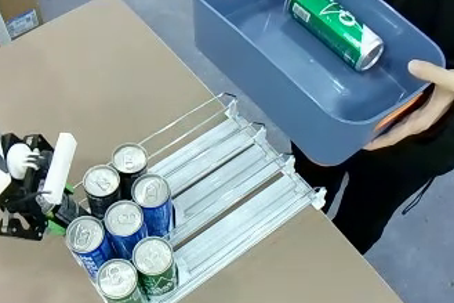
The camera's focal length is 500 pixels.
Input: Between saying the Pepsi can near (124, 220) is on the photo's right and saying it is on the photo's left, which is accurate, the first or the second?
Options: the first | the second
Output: the second
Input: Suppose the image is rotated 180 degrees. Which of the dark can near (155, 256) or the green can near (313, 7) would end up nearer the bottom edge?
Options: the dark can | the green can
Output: the green can
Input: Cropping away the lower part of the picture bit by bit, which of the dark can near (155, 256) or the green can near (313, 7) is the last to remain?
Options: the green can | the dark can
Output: the green can
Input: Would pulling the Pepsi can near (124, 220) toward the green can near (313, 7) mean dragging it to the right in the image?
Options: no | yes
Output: yes
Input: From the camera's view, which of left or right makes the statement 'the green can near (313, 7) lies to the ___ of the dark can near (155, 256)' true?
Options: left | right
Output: right
